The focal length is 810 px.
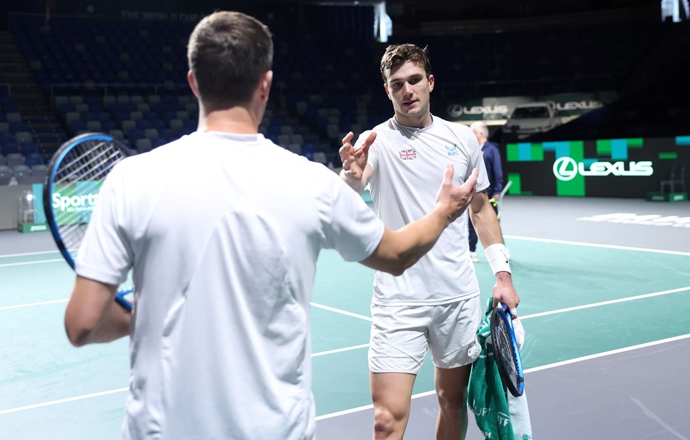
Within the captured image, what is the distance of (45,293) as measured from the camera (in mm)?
9070

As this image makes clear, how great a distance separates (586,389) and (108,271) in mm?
3947

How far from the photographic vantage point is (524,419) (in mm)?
3396

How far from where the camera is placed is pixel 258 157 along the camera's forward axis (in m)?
1.84

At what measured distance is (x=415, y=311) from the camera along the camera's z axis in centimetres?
346

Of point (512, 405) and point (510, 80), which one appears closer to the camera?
point (512, 405)

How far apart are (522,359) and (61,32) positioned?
2073cm

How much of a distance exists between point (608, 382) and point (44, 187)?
412cm

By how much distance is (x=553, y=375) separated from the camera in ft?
17.5

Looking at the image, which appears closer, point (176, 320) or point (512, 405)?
point (176, 320)

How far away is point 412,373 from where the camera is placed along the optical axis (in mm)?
3451

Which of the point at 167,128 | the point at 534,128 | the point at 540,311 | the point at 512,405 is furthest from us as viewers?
the point at 534,128

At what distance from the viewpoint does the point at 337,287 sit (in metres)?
8.95

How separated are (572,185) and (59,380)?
1656cm

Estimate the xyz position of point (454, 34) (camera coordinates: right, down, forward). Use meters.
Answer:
(4.10, -6.95, 30.34)

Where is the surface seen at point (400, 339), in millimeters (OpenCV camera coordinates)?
(236, 510, 3453)

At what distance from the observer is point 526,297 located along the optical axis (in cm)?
804

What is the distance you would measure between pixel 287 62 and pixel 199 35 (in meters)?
24.7

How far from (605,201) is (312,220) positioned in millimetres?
17486

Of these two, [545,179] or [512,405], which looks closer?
[512,405]

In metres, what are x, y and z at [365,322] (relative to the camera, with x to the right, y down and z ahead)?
(0.18, 0.90, 7.17)

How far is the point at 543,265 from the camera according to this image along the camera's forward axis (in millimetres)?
10047

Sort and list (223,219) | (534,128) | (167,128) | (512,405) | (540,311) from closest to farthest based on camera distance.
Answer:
(223,219), (512,405), (540,311), (167,128), (534,128)
